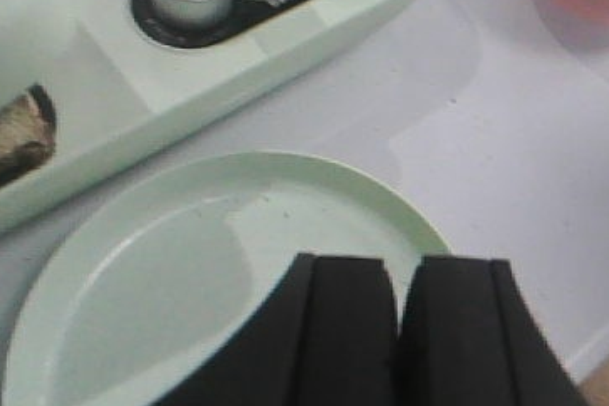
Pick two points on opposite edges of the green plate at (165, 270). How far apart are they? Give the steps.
True span ~ 16.6 cm
Opposite edges: (8, 361), (388, 189)
Span in the image = sqrt((388 - 8)**2 + (361 - 189)**2) = 417 px
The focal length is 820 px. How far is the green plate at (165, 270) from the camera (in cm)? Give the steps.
Depth = focal length * true span / span in the image = 820 * 16.6 / 417 = 32.6 cm
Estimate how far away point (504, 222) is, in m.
0.402
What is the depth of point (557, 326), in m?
0.379
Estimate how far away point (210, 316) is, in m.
0.347
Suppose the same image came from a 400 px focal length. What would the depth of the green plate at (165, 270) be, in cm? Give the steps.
Depth = focal length * true span / span in the image = 400 * 16.6 / 417 = 15.9 cm
